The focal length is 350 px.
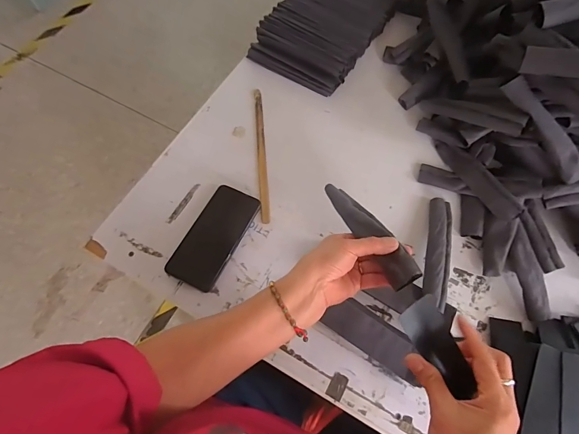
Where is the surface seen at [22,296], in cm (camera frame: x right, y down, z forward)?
(-99.2, 29.6, 137.8)

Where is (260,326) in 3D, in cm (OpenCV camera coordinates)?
(-2.8, 11.2, 36.3)

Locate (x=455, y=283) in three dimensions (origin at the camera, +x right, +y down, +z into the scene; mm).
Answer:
(259, 103, 533)

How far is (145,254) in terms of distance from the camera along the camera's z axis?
560 millimetres

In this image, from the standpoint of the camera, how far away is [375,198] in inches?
23.18

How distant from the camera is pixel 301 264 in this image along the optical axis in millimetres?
392

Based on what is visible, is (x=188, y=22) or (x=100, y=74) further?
(x=188, y=22)

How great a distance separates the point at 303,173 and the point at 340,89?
205mm

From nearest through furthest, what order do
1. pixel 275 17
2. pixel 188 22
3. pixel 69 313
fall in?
pixel 275 17
pixel 69 313
pixel 188 22

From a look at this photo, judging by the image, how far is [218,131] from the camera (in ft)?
2.088

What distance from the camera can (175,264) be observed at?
540 millimetres

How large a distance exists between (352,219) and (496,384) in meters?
0.229

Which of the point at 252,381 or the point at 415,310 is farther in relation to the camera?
the point at 252,381

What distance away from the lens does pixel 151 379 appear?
33.5cm

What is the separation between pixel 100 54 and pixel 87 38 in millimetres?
162

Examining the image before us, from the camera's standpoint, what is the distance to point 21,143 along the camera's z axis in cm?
153.3

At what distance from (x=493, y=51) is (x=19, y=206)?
170.3 centimetres

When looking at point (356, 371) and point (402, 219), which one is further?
point (402, 219)

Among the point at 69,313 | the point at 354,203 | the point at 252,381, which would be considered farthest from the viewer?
the point at 69,313

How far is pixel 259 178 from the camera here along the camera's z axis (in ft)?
1.970

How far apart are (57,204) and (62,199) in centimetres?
2.7

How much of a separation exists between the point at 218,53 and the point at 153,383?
175.0 cm

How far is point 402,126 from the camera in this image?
0.641 meters
